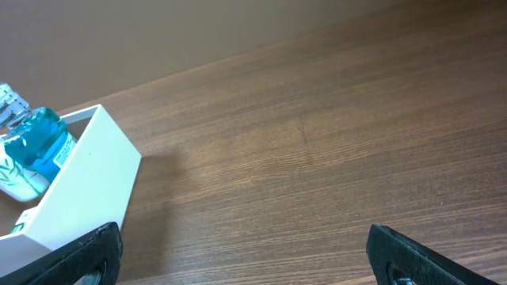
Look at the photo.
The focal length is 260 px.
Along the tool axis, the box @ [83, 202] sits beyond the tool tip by 13.8 cm.
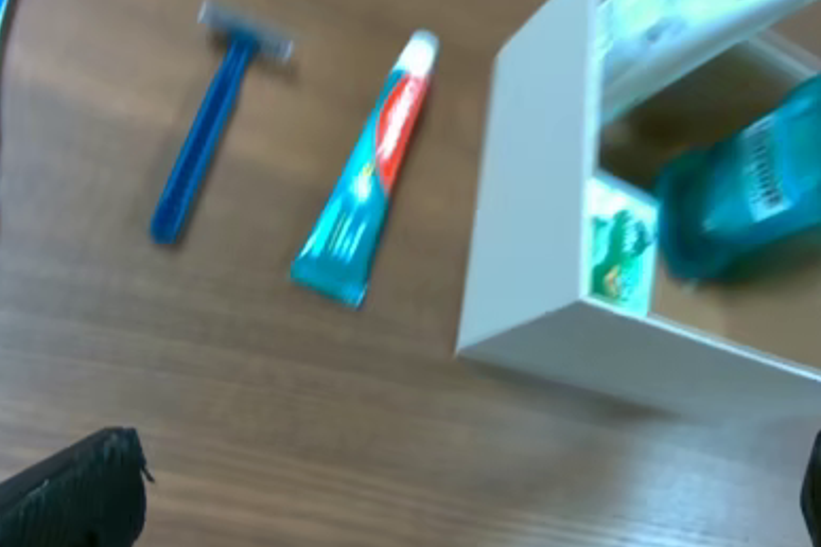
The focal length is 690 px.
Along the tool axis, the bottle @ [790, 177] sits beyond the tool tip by 25.1 cm.
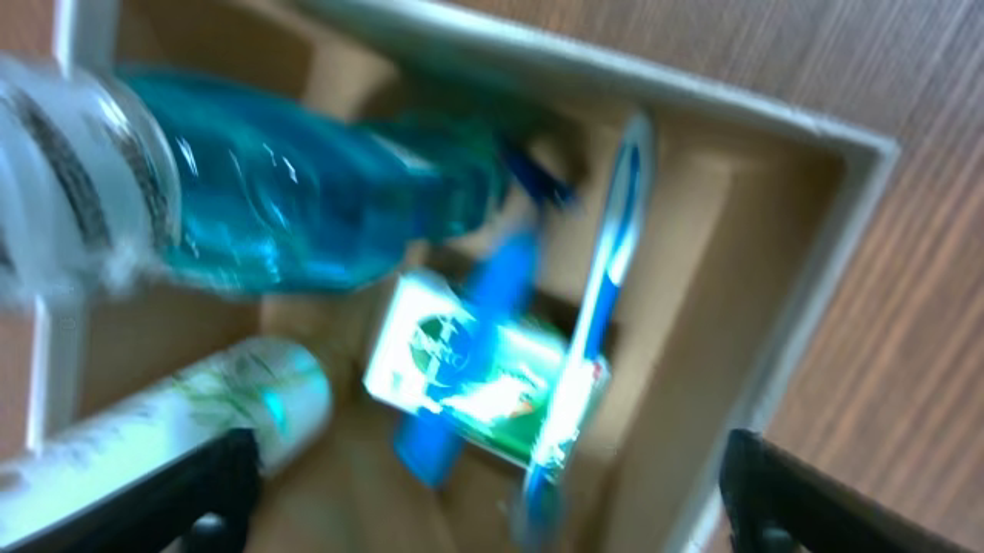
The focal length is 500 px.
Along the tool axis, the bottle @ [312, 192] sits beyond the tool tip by 2.0 cm.
